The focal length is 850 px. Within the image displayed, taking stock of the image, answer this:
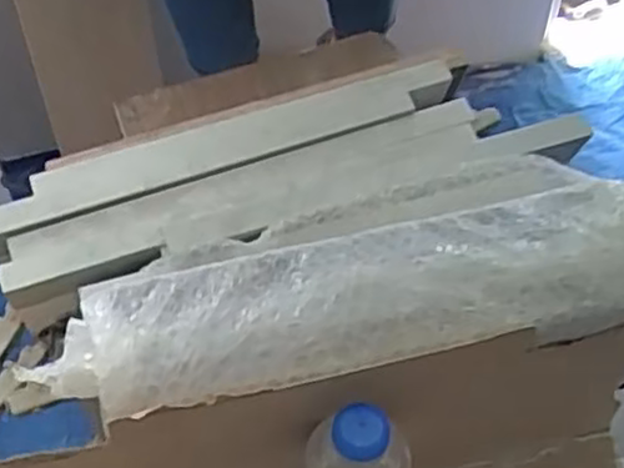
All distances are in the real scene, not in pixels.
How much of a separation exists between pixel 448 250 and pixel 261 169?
6.36 inches

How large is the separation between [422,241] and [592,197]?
10.8cm

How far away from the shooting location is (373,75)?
26.22 inches

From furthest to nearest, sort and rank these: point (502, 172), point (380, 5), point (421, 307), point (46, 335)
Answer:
point (380, 5) → point (46, 335) → point (502, 172) → point (421, 307)

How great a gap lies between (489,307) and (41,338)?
1.122ft

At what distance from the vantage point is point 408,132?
2.052 feet

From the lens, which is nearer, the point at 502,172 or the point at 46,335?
the point at 502,172

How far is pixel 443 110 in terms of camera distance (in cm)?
63.8

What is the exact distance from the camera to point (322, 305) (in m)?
0.48

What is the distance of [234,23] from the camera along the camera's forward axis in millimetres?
1119

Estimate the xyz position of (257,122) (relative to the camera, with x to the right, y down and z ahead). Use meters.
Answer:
(-0.039, -0.080, 0.616)

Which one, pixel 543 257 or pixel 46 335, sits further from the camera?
pixel 46 335

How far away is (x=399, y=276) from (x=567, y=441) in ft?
0.95

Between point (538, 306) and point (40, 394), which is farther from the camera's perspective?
point (40, 394)

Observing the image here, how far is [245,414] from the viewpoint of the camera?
18.37 inches

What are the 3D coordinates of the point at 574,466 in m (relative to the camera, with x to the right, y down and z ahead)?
(0.208, 0.184, 0.689)

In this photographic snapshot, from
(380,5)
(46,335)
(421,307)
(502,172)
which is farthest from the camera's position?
(380,5)

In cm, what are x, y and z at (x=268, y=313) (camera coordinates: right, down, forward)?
(-2.4, 4.5, 48.0)

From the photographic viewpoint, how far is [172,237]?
0.56 meters

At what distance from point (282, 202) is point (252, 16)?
604 millimetres

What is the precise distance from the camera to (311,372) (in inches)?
18.01

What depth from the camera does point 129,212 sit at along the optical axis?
57.7 cm

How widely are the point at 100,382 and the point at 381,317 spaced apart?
0.520 feet
